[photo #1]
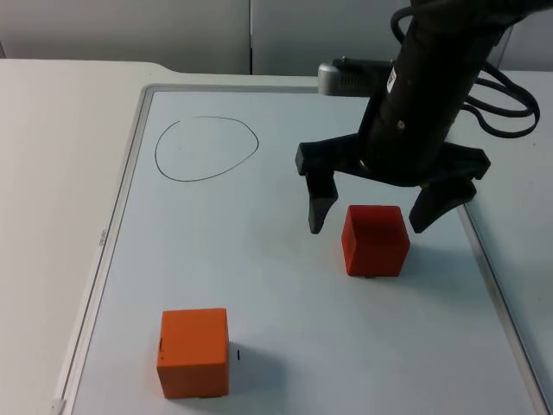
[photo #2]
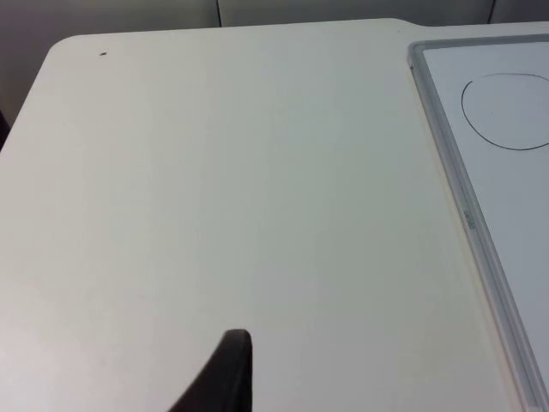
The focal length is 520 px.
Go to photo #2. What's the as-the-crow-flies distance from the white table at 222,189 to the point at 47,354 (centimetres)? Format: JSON {"answer_cm": 21.8}
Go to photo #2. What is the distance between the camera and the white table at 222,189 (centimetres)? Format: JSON {"answer_cm": 53.5}
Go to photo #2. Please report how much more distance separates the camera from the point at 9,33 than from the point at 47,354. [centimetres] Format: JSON {"answer_cm": 39.2}
